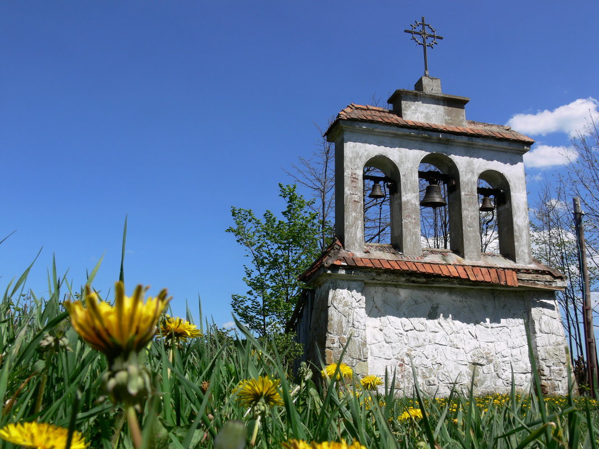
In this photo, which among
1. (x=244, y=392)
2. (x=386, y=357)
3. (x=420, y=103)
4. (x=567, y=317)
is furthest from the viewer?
(x=567, y=317)

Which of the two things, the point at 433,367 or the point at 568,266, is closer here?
the point at 433,367

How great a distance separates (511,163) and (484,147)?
2.07 feet

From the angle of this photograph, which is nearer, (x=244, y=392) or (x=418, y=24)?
(x=244, y=392)

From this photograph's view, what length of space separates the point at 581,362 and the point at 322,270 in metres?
8.74

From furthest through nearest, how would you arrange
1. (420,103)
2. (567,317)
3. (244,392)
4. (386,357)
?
(567,317) > (420,103) > (386,357) > (244,392)

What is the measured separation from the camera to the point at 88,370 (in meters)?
1.21

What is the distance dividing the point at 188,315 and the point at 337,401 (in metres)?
0.94

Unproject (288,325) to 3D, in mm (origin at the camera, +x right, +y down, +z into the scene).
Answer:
(-212, 1874, 9156)

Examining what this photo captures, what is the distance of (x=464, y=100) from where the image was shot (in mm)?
9234

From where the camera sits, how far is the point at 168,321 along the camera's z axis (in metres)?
1.23

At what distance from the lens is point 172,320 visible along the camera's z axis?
1202mm

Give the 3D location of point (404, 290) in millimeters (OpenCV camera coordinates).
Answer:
(1709, 1067, 8062)

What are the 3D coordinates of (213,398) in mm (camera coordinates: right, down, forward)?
(-233, 475, 1350)

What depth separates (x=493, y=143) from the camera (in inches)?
355

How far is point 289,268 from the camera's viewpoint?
9.06m

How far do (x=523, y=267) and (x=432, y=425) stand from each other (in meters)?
7.86

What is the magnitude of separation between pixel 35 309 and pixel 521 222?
862 cm

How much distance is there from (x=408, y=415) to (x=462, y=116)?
850 cm

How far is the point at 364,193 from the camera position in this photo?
1623 cm

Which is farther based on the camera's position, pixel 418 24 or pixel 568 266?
pixel 568 266

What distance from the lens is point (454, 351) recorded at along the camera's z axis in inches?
317

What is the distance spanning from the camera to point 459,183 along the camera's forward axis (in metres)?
8.70
